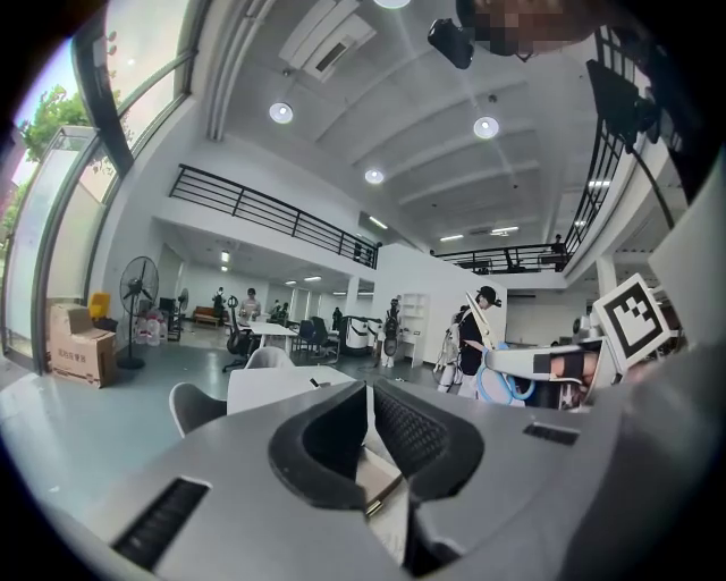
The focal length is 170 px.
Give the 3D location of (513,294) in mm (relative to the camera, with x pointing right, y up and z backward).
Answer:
(4257, -79, -3978)

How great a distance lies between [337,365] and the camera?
3.262 meters

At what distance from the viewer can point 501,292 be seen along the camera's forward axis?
305.3 centimetres

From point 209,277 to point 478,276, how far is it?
27.454 ft

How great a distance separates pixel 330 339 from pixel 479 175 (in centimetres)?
627.1

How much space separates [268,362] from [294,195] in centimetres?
409.0

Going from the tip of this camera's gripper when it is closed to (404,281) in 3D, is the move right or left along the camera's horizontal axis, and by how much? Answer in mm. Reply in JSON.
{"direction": "right", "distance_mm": 1098}

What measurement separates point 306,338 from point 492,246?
808.1cm

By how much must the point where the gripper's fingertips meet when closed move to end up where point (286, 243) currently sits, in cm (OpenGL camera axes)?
(-175.0, 113.7, -344.9)

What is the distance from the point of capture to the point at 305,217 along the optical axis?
4019mm

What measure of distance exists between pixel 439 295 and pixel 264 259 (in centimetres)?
450.5

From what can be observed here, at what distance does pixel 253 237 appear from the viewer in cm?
307.8

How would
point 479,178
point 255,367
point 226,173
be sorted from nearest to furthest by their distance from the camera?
point 255,367
point 226,173
point 479,178

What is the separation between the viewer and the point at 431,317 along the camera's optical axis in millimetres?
3965

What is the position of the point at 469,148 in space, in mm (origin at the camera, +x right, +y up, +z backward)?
(2815, 3870, -3349)

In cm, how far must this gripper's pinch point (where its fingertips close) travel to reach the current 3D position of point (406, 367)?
400.0

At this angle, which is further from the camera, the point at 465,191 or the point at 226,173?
the point at 465,191

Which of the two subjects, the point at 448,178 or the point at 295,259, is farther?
the point at 448,178

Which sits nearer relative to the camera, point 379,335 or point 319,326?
point 319,326

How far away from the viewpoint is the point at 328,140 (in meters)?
3.795

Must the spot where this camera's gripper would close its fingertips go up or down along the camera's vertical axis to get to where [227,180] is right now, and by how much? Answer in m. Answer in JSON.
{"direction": "up", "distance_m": 2.389}

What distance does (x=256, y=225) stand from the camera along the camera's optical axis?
3113 millimetres

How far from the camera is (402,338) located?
13.699 ft

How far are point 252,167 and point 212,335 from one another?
459.5 cm

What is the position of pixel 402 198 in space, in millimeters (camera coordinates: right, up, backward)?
(1424, 3535, -5888)

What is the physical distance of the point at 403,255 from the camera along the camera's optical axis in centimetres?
479.6

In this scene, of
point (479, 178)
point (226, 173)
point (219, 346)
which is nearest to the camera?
point (226, 173)
